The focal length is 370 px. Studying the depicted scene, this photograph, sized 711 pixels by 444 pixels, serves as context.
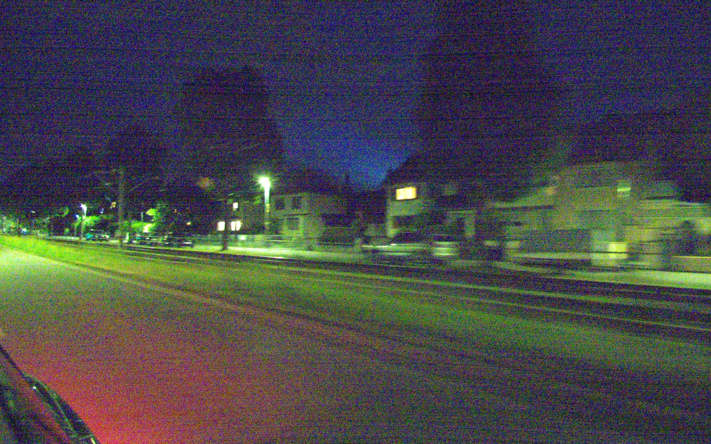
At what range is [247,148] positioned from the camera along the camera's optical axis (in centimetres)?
2613

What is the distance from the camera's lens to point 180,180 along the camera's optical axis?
52718 mm

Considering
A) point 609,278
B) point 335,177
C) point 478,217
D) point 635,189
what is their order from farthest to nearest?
point 335,177 > point 478,217 > point 635,189 > point 609,278

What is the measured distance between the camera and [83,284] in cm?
947

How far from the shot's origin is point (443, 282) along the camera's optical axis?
10511mm

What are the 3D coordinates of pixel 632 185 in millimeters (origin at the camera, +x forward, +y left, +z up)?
(22655, -17315, 2115)

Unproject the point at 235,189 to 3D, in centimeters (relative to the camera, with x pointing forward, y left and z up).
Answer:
(2730, 849, 225)

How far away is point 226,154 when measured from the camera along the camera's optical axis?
24.7 meters

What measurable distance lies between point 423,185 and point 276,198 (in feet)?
76.7

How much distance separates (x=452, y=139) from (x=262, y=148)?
64.1 ft

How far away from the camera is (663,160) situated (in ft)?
74.7

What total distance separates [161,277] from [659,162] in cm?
2784

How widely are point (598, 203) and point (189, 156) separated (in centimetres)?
2845

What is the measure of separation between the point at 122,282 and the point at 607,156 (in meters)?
26.4

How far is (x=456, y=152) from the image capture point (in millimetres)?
15754

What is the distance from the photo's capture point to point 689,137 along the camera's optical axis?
40.3 meters

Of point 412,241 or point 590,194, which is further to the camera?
point 590,194

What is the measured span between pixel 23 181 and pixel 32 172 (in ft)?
13.0

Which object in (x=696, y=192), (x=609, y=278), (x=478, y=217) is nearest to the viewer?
(x=609, y=278)

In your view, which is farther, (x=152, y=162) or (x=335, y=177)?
(x=335, y=177)

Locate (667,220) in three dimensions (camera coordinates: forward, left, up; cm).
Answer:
(2176, -1867, 2)

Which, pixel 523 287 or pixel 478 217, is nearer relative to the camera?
pixel 523 287

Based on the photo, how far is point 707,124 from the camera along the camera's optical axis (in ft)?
133
